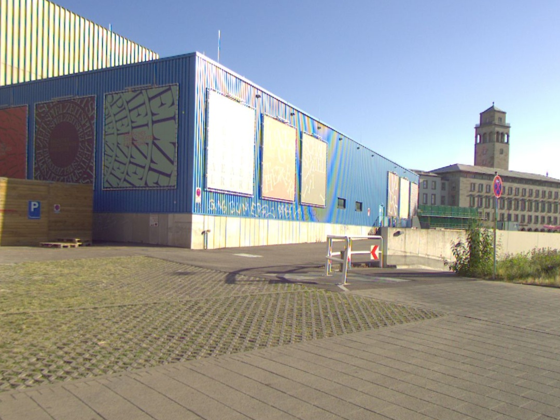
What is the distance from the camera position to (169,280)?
10.8m

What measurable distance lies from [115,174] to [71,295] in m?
16.3

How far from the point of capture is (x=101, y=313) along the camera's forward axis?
6.89 metres

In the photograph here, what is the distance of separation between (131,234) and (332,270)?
11274mm

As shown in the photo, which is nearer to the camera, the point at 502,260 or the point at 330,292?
the point at 330,292

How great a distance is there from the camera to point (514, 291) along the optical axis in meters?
11.6

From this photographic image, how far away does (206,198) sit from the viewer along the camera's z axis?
22.8 metres

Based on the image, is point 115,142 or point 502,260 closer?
point 502,260

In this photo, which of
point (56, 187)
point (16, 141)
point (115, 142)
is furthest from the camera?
point (16, 141)

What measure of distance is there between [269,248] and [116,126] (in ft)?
29.7

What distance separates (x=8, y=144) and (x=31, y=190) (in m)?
9.32

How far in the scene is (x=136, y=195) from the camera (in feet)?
76.2

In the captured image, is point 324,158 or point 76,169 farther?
point 324,158

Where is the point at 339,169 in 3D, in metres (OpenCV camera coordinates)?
(4.37, -2.85, 38.73)

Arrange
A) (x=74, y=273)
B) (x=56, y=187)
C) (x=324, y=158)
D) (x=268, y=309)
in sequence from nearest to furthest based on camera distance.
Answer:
1. (x=268, y=309)
2. (x=74, y=273)
3. (x=56, y=187)
4. (x=324, y=158)

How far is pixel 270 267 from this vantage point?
50.4 feet

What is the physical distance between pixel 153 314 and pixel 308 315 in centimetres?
229

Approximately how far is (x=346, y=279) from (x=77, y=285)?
6.44 m

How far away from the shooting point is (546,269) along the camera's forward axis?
15.0m

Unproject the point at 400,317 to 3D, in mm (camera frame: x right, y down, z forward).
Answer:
(1896, 1635, 8205)

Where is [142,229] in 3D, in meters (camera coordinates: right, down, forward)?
(-6.23, 0.86, 22.91)

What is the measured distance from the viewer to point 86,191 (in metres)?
21.5

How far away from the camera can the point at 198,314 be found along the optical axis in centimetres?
725
